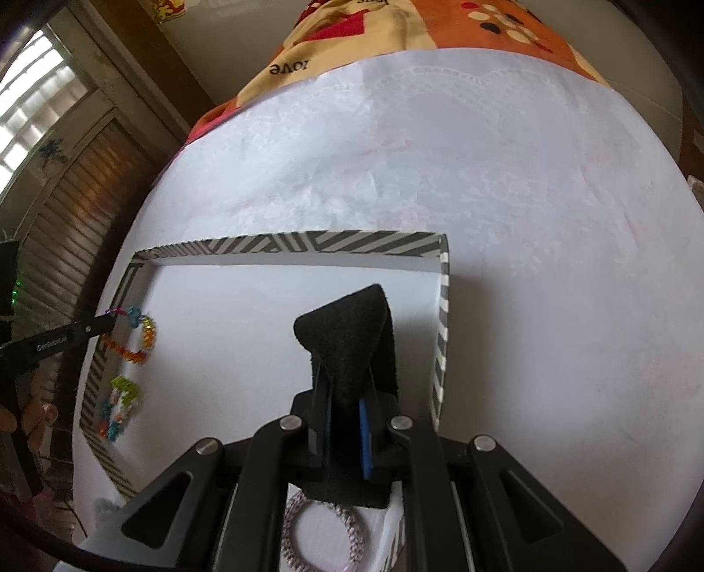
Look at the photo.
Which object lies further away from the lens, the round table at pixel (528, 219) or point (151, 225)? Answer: point (151, 225)
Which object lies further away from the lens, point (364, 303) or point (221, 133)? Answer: point (221, 133)
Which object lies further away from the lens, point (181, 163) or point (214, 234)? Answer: point (181, 163)
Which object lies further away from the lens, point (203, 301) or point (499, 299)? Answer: point (203, 301)
